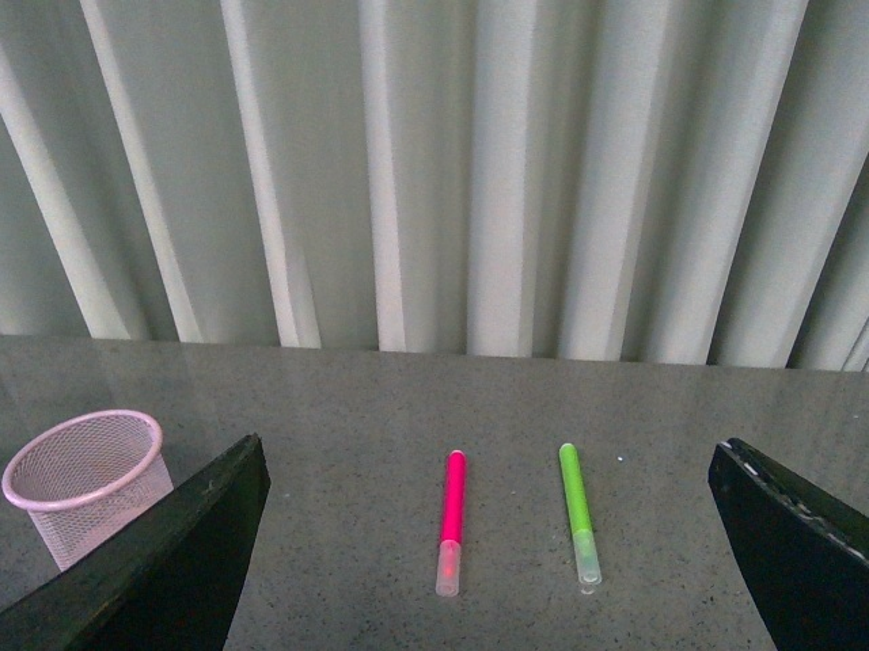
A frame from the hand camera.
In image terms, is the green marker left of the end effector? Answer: No.
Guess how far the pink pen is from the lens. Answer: 17.2 inches.
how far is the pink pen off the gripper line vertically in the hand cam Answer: Down: 10.3 inches.
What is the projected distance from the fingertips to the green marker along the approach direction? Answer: 9.3 inches.
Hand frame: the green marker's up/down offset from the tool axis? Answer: Down: 10.2 inches.
